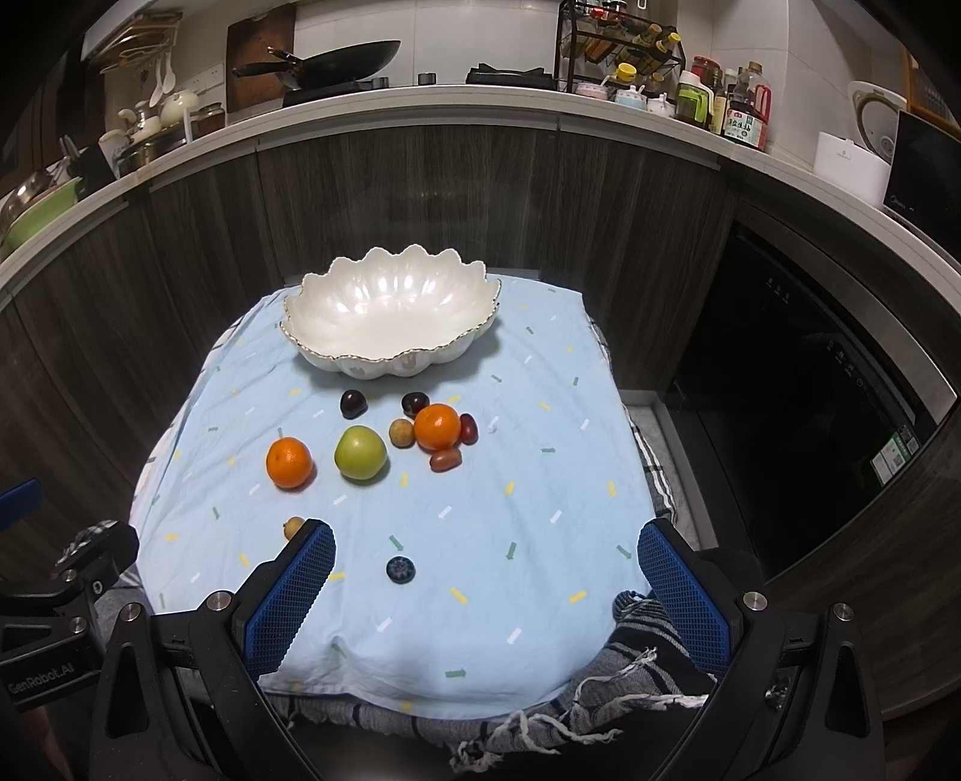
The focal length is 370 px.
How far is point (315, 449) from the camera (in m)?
0.350
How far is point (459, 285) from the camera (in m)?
0.518
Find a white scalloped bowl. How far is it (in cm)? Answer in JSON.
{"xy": [391, 318], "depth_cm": 50.9}
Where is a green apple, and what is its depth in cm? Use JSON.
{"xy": [360, 453], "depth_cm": 30.6}
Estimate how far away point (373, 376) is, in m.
0.397
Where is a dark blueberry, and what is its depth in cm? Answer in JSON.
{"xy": [400, 568], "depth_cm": 26.3}
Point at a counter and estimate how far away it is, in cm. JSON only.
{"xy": [420, 97], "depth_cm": 45.2}
